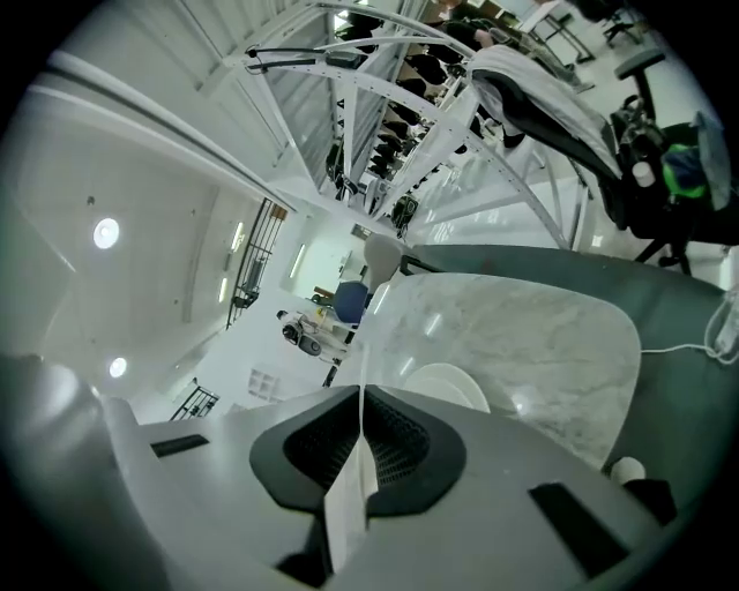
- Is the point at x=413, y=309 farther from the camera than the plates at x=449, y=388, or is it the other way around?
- The point at x=413, y=309.
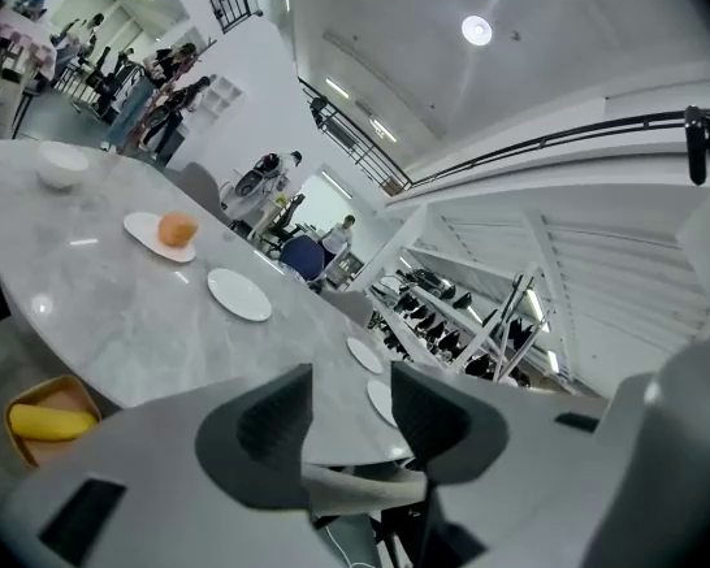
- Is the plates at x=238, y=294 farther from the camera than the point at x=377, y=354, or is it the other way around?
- The point at x=377, y=354.
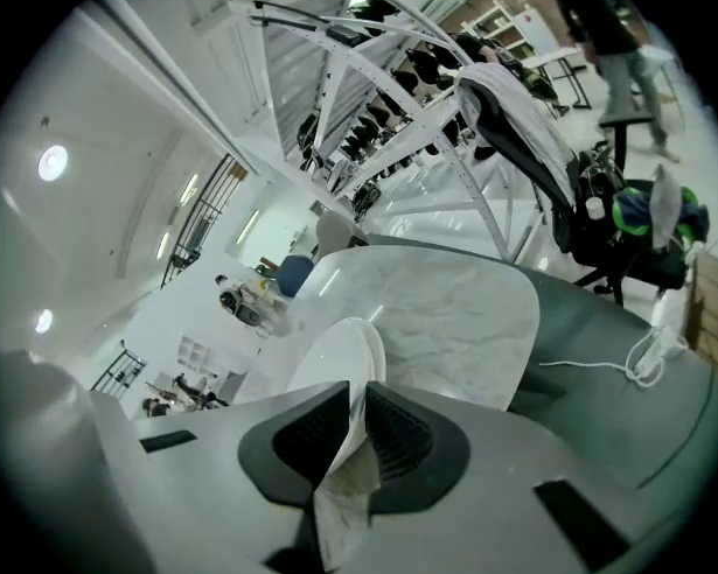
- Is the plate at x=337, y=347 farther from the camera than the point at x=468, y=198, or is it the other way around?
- The point at x=468, y=198.
